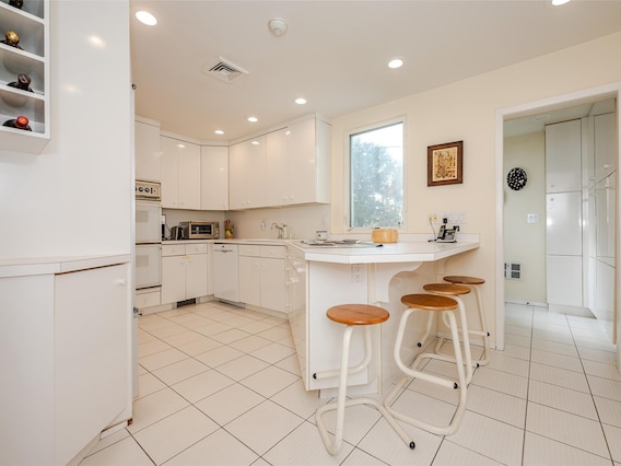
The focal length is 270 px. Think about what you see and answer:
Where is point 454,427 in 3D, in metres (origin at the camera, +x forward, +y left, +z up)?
(1.40, -0.75, -1.01)

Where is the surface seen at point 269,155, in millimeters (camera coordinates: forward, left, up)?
(4013, 585, 1121)

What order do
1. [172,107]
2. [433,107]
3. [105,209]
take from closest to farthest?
[105,209] < [433,107] < [172,107]

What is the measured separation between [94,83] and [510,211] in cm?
478

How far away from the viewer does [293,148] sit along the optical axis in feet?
12.1

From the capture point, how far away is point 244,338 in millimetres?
2794

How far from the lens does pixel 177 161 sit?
4.23 metres

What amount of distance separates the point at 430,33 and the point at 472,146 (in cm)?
109

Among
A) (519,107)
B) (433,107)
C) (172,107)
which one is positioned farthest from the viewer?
(172,107)

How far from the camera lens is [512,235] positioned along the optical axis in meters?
3.92

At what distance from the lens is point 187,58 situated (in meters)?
2.36

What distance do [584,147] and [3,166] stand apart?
17.1 feet

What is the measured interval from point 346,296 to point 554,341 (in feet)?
7.70

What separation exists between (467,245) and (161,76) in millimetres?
3113

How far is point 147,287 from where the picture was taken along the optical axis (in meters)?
3.61

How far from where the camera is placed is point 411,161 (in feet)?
9.79

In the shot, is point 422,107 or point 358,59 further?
point 422,107

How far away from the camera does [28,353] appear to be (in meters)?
1.03

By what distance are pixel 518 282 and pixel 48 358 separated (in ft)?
16.0

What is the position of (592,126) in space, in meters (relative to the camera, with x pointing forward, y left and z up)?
(3.14, -3.38, 1.28)

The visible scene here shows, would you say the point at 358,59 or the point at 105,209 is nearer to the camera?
the point at 105,209

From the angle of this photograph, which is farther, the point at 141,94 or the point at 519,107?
the point at 141,94

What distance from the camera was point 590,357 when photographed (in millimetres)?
2178
